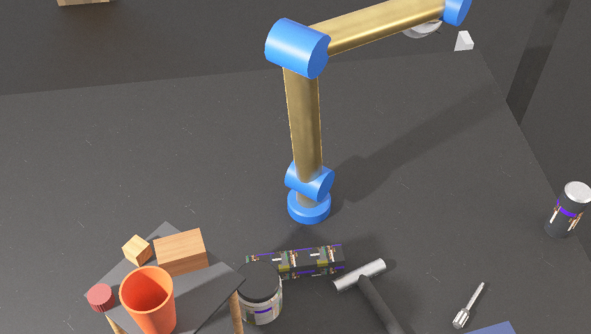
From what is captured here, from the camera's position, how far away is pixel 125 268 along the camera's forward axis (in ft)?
3.034

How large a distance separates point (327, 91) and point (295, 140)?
478 millimetres

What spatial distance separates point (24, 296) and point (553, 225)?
41.74 inches

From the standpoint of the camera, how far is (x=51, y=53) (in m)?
2.666

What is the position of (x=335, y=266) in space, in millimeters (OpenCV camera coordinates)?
(78, 195, 1184)

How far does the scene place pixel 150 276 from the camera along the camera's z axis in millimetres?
826

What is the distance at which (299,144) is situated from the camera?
1090 mm

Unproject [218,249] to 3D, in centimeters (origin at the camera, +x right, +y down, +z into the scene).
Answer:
(-15.8, 16.9, 124.0)

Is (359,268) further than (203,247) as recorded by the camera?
Yes

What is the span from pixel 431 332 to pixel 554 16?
131.3 centimetres

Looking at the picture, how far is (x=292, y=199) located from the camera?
1277 mm

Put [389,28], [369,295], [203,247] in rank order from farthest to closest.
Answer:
[369,295] → [389,28] → [203,247]

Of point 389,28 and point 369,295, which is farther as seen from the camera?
point 369,295

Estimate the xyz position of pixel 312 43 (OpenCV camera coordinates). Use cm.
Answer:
(2.5, -18.0, 88.1)

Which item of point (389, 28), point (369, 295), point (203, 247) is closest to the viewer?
point (203, 247)

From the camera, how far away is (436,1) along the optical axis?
1015 millimetres

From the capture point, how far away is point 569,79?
2.553m

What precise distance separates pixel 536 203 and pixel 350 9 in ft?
5.847

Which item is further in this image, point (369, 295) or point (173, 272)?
point (369, 295)

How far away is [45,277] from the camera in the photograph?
1199mm

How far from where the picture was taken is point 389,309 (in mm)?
1130

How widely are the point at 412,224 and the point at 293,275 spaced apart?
0.284m

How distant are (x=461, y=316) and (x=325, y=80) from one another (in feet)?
2.315
